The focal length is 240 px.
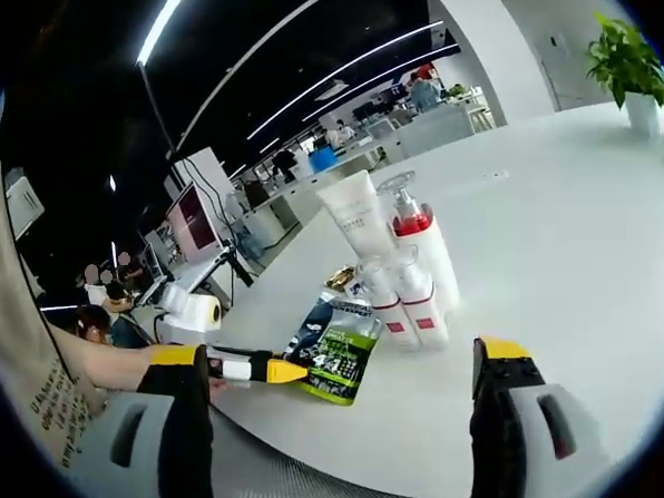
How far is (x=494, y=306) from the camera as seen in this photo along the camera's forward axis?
0.209m

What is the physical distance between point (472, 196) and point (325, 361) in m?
0.426

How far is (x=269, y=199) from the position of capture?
11.210ft

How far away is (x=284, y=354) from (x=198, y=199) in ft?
1.807

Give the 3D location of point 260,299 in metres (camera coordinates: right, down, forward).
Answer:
(-0.185, 0.129, 0.574)

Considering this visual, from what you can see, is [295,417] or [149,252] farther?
[149,252]

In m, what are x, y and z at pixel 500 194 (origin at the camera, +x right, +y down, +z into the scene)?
(0.334, -0.106, 0.367)

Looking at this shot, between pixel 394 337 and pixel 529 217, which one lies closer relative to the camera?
pixel 394 337

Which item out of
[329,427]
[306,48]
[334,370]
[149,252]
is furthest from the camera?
[306,48]

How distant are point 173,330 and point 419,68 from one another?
5.811m

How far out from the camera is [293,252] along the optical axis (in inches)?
29.17

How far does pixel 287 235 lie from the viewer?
3747 millimetres

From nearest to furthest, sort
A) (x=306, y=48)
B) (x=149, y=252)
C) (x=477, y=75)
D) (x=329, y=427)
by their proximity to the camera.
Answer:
(x=329, y=427) < (x=149, y=252) < (x=477, y=75) < (x=306, y=48)

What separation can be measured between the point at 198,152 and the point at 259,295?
14.217 ft

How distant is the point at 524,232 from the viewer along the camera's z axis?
10.15 inches

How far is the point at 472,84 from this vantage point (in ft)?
10.522

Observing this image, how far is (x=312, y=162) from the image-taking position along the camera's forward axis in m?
2.910

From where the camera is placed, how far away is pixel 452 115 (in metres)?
0.926

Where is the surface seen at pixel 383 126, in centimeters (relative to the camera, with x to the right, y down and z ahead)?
(76.5, -182.9, 310.0)

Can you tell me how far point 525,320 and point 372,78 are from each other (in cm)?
567.8

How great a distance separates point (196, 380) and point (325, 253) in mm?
532

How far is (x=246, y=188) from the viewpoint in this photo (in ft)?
11.623

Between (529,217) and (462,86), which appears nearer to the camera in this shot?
(529,217)
